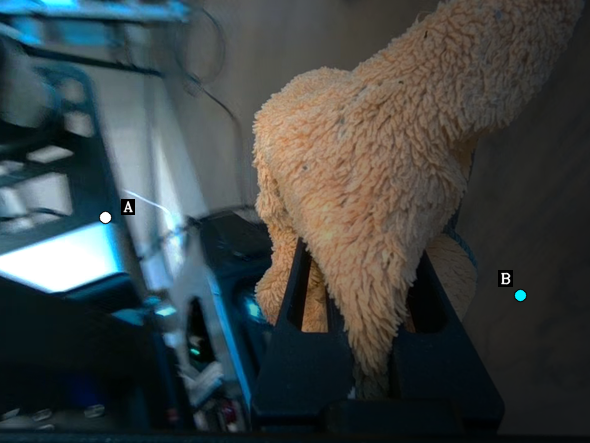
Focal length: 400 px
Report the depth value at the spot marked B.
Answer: 33cm
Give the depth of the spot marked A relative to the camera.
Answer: 37cm
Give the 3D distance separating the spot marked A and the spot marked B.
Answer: 37cm
